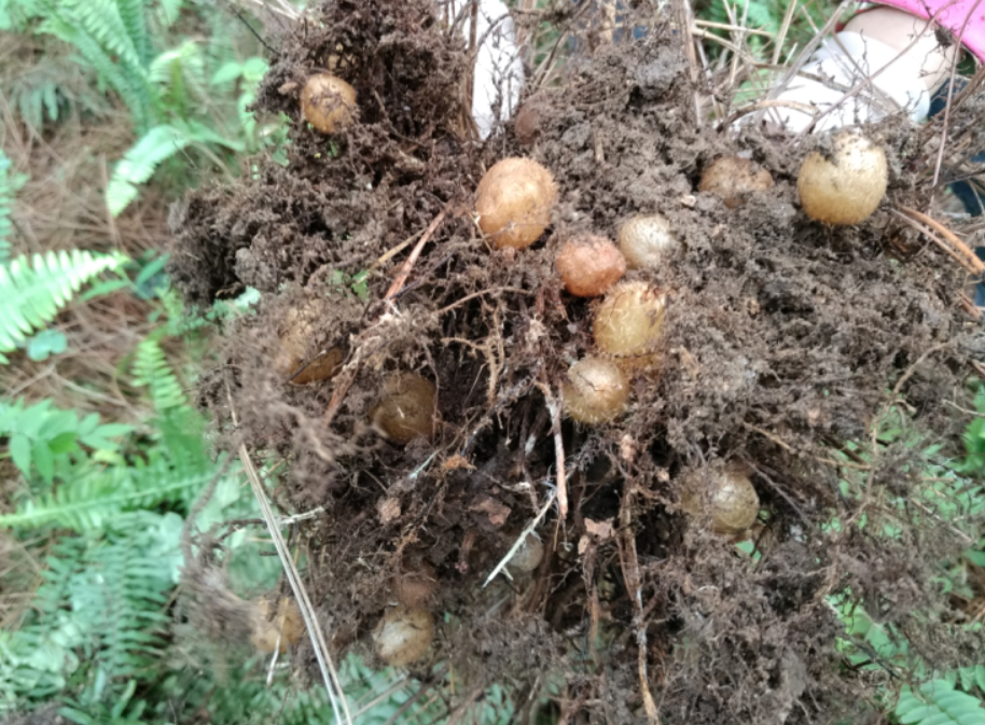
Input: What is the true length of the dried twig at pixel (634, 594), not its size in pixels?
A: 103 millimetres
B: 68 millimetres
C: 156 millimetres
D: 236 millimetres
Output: B: 68 millimetres
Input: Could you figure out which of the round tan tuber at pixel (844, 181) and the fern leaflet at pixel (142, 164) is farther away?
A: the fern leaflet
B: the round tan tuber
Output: A: the fern leaflet
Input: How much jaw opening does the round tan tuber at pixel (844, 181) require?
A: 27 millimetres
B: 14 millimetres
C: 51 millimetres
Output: A: 27 millimetres
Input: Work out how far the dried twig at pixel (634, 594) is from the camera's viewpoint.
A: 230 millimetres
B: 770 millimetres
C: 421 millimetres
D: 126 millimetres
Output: A: 230 millimetres
